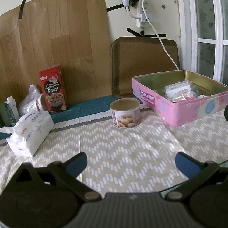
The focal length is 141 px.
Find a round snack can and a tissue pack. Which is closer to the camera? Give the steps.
Round snack can: at (125, 113), depth: about 34.7 cm
Tissue pack: at (29, 132), depth: about 29.2 cm
Compare the depths: 29.2 < 34.7
Closer: tissue pack
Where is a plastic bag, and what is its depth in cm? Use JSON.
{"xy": [32, 102], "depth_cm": 46.3}
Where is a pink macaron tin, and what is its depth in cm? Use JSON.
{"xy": [195, 111], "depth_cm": 35.5}
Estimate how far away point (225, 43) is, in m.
0.423
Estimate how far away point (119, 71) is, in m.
0.613
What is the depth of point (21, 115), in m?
0.464
